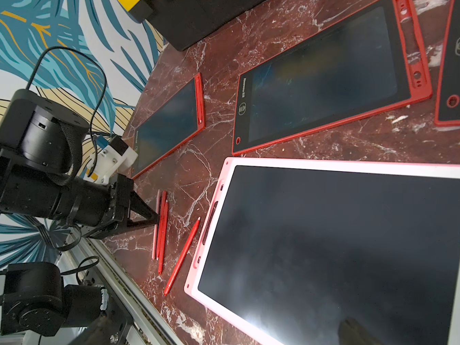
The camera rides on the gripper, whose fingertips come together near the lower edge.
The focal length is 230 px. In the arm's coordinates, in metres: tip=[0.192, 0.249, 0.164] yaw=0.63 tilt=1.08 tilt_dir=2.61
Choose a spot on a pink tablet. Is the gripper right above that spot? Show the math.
Pink tablet: pixel (395, 246)
Going straight down, the gripper lands at: (326, 328)
Error right in the picture ≈ 0.066 m
Error up in the picture ≈ 0.056 m
Picture right, in the arm's axes = (cos(yaw), sin(yaw)) = (cos(0.63), sin(0.63)) = (0.808, 0.589)
Picture up, in the arm's axes = (-sin(yaw), cos(yaw)) = (-0.589, 0.808)
Move = error right * picture right + error up * picture up = 0.066 * (0.808, 0.589) + 0.056 * (-0.589, 0.808) = (0.020, 0.084) m
Target = tip + move = (0.192, 0.249) + (0.020, 0.084) = (0.212, 0.333) m
Length of the move = sqrt(0.020^2 + 0.084^2) = 0.086 m
Lined up (within 0.02 m)? 0.086 >= 0.02, so no
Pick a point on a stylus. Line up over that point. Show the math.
Stylus: pixel (195, 227)
Going straight down, the gripper lands at: (326, 328)
Error right in the picture ≈ -0.162 m
Error up in the picture ≈ 0.121 m
Picture right, in the arm's axes = (cos(yaw), sin(yaw)) = (cos(0.63), sin(0.63)) = (0.808, 0.589)
Picture up, in the arm's axes = (-sin(yaw), cos(yaw)) = (-0.589, 0.808)
Move = error right * picture right + error up * picture up = -0.162 * (0.808, 0.589) + 0.121 * (-0.589, 0.808) = (-0.202, 0.002) m
Target = tip + move = (0.192, 0.249) + (-0.202, 0.002) = (-0.010, 0.251) m
Length of the move = sqrt((-0.202)^2 + 0.002^2) = 0.202 m
Lined up before the move (within 0.02 m)? 0.202 >= 0.02, so no
